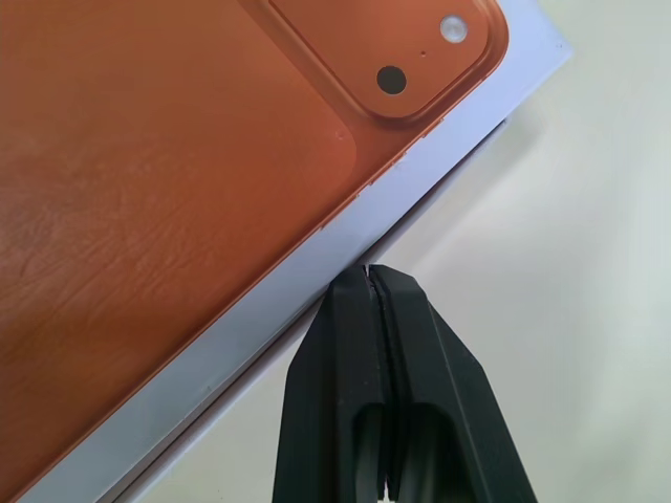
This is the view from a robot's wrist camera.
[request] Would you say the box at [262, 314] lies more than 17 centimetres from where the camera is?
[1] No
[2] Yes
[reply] 1
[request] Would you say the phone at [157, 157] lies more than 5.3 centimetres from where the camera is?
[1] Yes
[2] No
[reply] 1
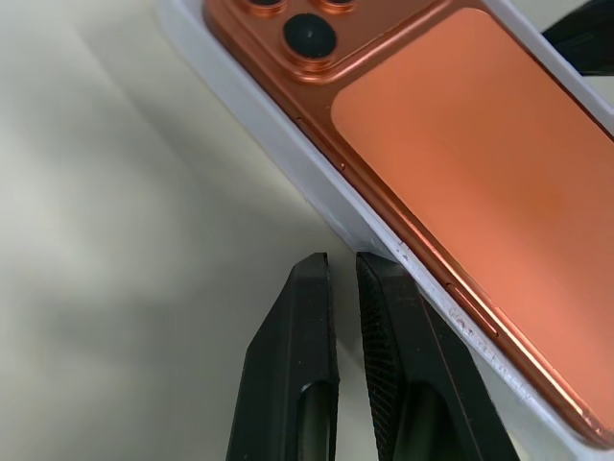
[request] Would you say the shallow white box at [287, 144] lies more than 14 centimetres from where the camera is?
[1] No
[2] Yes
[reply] 1
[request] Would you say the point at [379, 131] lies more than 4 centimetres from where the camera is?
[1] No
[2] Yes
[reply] 2
